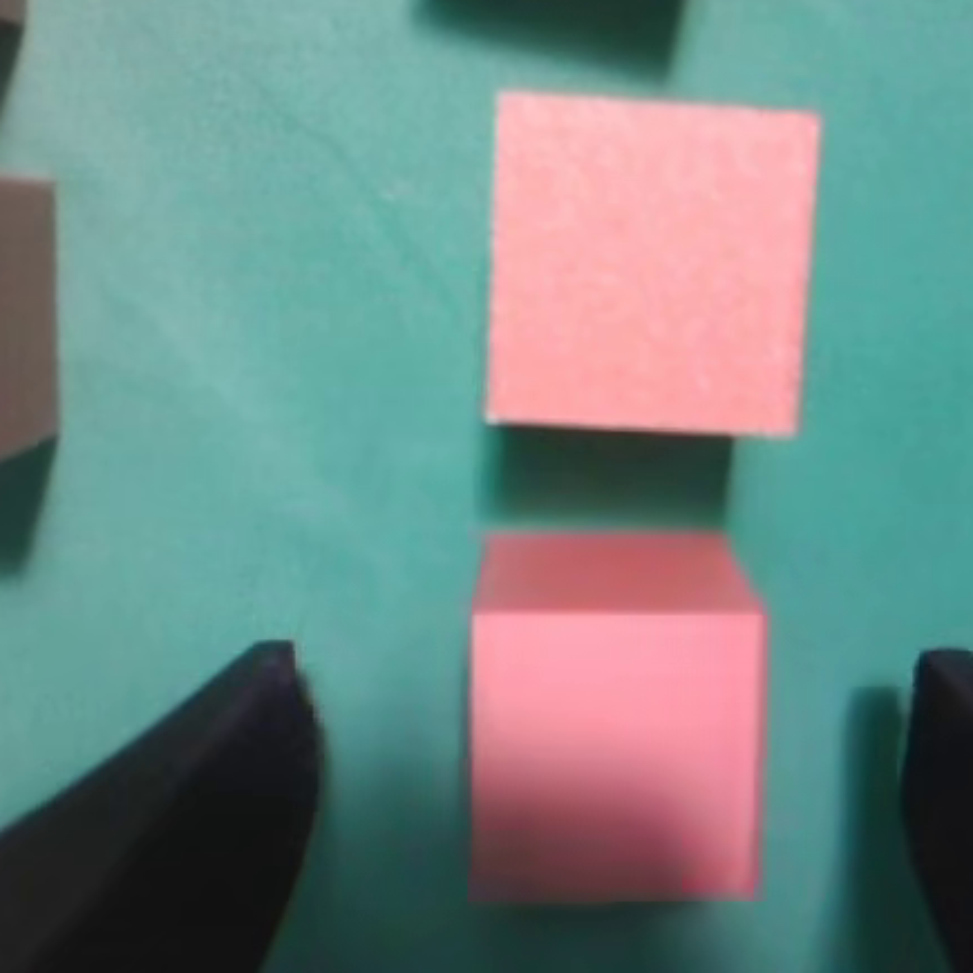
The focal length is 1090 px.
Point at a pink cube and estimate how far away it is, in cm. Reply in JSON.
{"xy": [611, 745], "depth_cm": 10.8}
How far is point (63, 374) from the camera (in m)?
0.128
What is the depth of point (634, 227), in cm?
10.0
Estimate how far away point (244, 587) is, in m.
0.133
